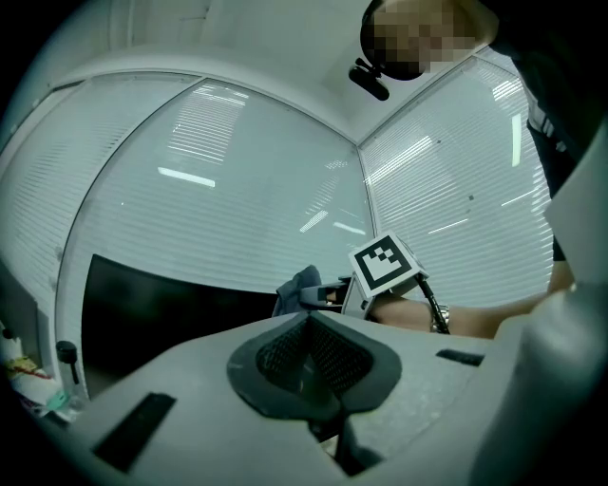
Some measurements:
The cloth at pixel 295,289 sits 26.3 cm from the camera.
The spot at pixel 435,229 sits 50.9 cm from the camera.
The spot at pixel 303,187 sits 62.8 cm from the camera.
The spot at pixel 333,158 sits 82.9 cm from the camera.
The spot at pixel 297,343 sits 8.9 cm from the camera.
The spot at pixel 290,118 sits 75.5 cm from the camera.
Along the camera's viewing axis, the spot at pixel 334,115 is 107.8 cm out.
From the lens, the spot at pixel 315,147 is about 77.5 cm away.
